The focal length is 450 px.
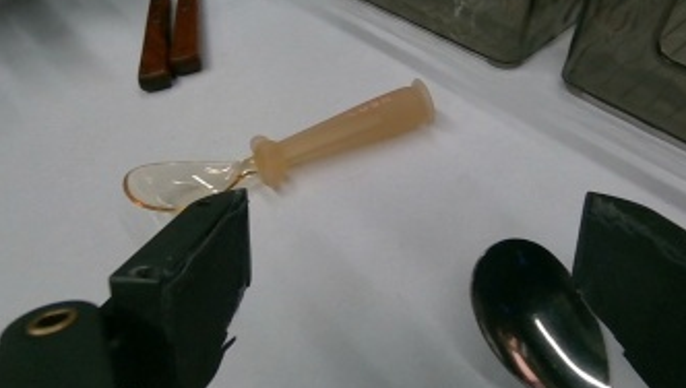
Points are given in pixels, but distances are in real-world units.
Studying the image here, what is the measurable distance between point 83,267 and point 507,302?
0.153 m

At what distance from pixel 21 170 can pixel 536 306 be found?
0.747 feet

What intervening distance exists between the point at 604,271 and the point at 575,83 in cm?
14.3

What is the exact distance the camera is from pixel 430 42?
24.1cm

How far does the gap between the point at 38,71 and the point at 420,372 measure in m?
0.277

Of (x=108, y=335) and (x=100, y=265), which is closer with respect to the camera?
(x=108, y=335)

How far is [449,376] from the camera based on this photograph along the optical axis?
0.132 meters

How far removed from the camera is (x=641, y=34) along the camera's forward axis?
16.3cm

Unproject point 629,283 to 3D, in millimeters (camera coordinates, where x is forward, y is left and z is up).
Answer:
(76, -50, -16)

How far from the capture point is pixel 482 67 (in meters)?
0.223

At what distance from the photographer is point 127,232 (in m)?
0.183

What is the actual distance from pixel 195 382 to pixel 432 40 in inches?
8.60

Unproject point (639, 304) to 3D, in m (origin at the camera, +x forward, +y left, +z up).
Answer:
(0.074, -0.051, -0.019)

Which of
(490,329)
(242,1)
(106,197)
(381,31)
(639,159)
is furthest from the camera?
(242,1)

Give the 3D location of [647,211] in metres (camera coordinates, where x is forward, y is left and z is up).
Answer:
(0.079, -0.056, -0.003)

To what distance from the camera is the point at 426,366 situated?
0.442 feet

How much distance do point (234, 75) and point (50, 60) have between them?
0.125m

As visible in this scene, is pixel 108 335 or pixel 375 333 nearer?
pixel 108 335

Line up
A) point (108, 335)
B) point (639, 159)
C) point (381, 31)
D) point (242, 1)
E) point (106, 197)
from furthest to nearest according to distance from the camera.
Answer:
point (242, 1) > point (381, 31) > point (106, 197) > point (639, 159) > point (108, 335)

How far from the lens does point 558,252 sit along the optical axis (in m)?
0.152

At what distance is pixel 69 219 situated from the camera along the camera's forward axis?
0.630 feet

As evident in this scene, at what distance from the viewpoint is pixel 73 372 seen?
0.054m

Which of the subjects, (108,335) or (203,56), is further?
(203,56)
